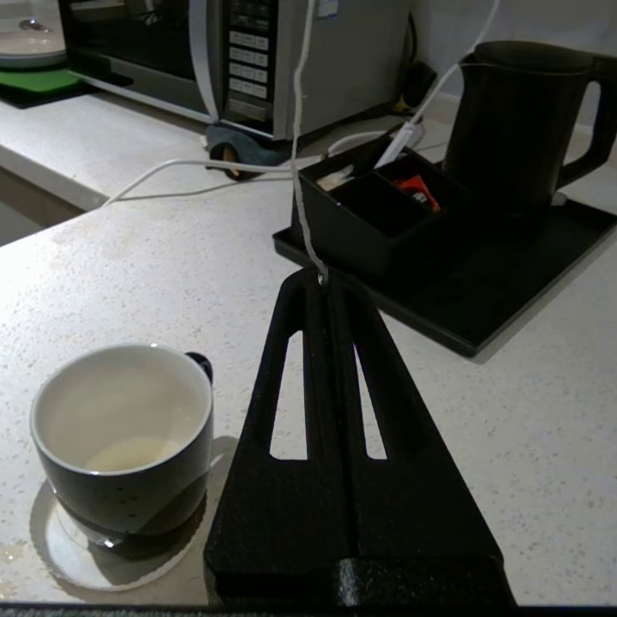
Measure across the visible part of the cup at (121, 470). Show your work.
True span ≈ 10.7 cm
Endpoints: (121, 345), (121, 547)
Apparent span = 547 - 345 = 202 px
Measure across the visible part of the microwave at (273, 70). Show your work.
True span ≈ 56.2 cm
Endpoints: (72, 70), (401, 70)
Apparent span = 401 - 72 = 329 px
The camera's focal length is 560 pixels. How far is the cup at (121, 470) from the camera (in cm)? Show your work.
Distance from the camera = focal length · true span / apparent span = 560 · 10.7 / 202 = 29.7 cm
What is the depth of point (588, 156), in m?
0.634
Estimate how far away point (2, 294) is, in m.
0.508
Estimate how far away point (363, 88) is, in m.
0.877
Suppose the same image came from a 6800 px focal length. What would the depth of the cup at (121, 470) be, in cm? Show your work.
Distance from the camera = focal length · true span / apparent span = 6800 · 10.7 / 202 = 360.2 cm
